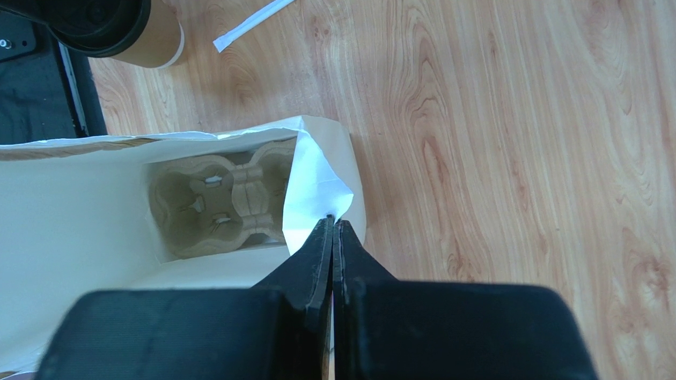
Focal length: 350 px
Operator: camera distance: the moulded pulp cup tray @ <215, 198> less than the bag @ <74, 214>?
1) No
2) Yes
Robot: 1)
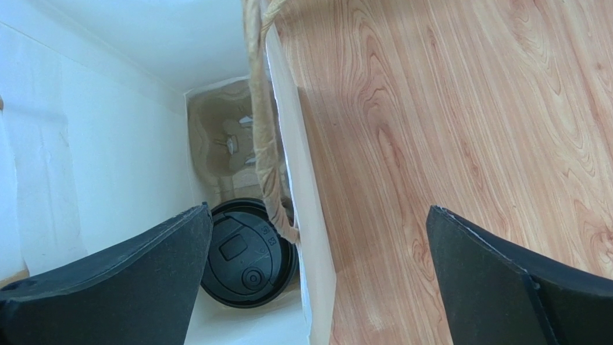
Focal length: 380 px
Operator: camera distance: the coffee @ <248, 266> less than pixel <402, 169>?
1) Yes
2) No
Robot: 1)
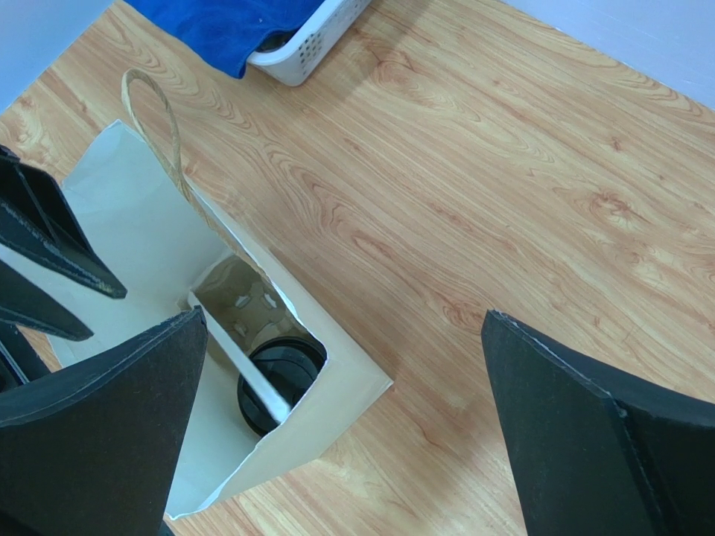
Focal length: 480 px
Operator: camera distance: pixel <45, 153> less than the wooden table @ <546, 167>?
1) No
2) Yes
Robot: 1)
